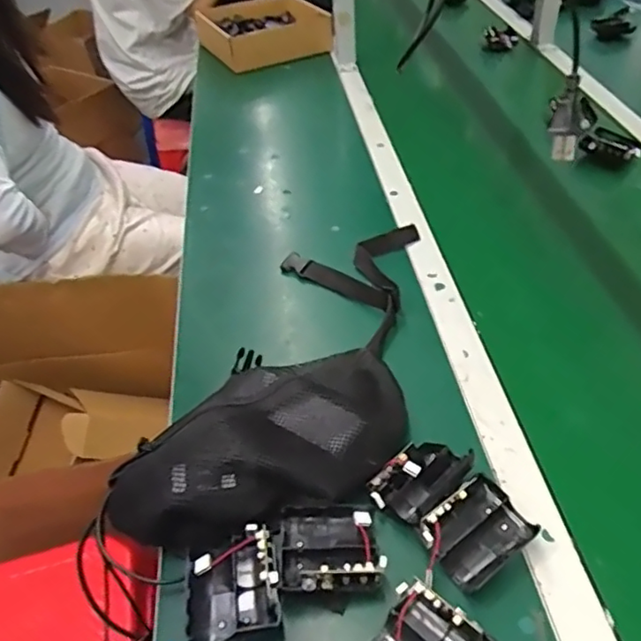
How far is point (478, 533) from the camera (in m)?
0.462
